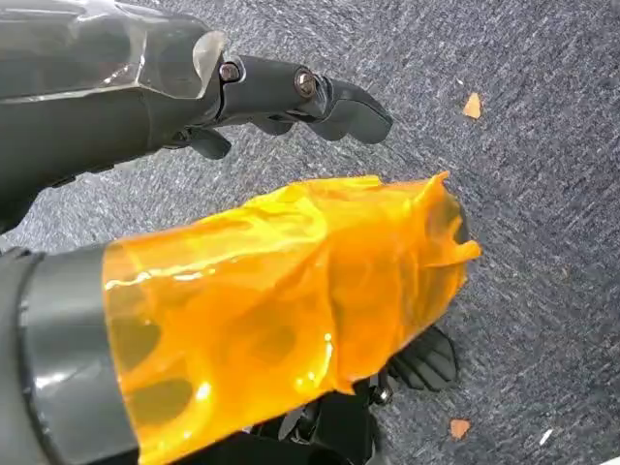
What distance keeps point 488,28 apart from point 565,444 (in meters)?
0.513

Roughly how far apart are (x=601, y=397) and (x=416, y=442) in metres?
0.229

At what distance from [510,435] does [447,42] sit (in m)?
0.511

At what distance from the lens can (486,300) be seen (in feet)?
1.760

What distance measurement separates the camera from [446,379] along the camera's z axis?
551 mm

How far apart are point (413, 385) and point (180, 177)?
1.818 feet

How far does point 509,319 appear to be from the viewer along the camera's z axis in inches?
20.61

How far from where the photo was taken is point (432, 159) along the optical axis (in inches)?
22.49

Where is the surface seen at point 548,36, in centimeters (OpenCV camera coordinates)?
(28.2, -23.3, 50.8)

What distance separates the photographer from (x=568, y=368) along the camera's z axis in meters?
0.495

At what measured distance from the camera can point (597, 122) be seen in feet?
1.586

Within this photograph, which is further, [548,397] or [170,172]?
[170,172]

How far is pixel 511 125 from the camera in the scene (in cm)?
52.4

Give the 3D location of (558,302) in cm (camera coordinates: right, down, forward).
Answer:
(28.9, 8.2, 50.0)

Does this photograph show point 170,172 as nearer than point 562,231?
No

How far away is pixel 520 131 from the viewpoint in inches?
20.45

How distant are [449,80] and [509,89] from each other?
0.075m

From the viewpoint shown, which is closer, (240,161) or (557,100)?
(557,100)

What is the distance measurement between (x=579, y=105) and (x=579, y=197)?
0.106m

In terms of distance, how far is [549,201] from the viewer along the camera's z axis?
50.4 centimetres

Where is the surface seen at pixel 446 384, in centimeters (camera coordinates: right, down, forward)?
(17.7, 19.9, 55.2)
